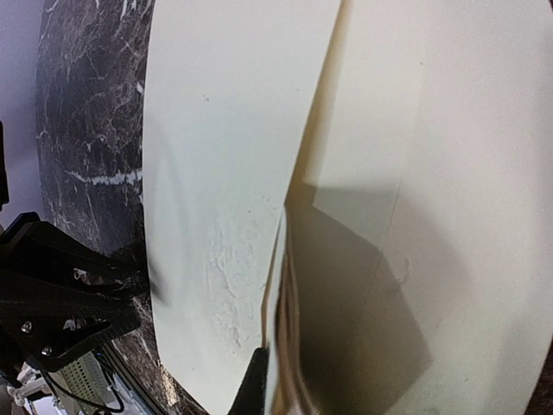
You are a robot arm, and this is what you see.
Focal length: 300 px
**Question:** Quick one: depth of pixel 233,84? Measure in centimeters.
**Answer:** I'd estimate 8.1 centimeters.

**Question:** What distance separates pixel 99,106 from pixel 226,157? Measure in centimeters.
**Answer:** It comes to 12.6 centimeters.

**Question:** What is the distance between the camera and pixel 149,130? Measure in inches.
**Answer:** 4.7 inches, roughly.

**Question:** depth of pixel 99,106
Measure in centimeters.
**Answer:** 15.8 centimeters.

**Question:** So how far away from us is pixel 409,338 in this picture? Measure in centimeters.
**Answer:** Looks like 6.2 centimeters.

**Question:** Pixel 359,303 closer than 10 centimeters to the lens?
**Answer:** Yep.

